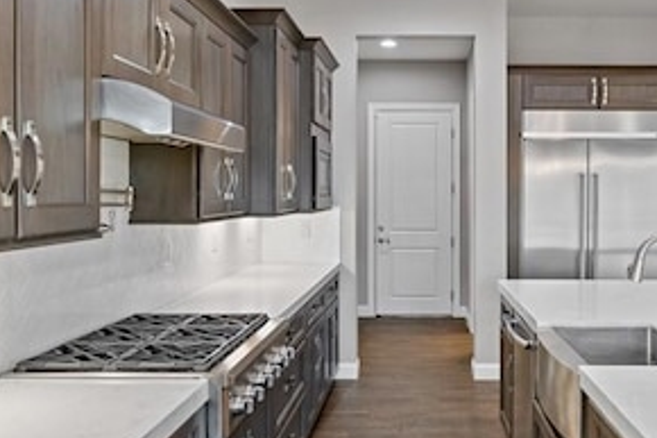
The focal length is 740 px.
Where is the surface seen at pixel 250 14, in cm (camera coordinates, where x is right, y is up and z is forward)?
(-41, 110, 403)

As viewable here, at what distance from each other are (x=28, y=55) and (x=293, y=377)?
220cm

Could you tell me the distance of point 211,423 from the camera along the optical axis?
2053 millimetres

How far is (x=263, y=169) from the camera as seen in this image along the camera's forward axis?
397cm

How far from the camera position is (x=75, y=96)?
185 centimetres

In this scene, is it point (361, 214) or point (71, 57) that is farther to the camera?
point (361, 214)

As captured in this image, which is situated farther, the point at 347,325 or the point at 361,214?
the point at 361,214

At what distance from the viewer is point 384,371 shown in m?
5.88

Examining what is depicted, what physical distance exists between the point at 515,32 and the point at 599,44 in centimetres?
73

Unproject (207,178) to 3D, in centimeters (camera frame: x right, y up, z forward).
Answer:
(-47, 16, 301)

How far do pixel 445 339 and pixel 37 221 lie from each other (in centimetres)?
574

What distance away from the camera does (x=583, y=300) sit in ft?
10.6

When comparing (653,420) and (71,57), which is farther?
(71,57)

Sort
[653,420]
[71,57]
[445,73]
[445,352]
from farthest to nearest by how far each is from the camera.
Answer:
[445,73] → [445,352] → [71,57] → [653,420]

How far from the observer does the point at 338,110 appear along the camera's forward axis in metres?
5.64

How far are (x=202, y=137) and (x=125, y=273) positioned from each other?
83 centimetres

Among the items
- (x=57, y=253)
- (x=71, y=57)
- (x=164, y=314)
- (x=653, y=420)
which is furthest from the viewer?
(x=164, y=314)

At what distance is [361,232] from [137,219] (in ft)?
17.6

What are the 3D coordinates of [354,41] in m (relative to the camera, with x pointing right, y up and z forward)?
(0.21, 1.34, 5.59)

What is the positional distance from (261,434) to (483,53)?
365cm

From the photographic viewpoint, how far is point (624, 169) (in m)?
5.40

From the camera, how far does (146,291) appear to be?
318 centimetres

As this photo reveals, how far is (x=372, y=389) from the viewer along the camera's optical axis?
17.6 ft
